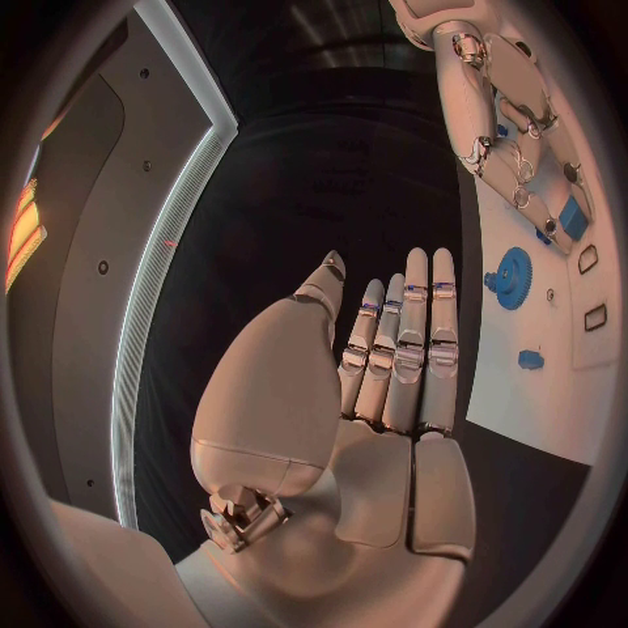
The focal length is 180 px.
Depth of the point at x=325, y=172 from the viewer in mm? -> 787
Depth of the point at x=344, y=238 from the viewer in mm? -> 686
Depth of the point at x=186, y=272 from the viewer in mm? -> 883
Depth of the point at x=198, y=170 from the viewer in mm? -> 1005
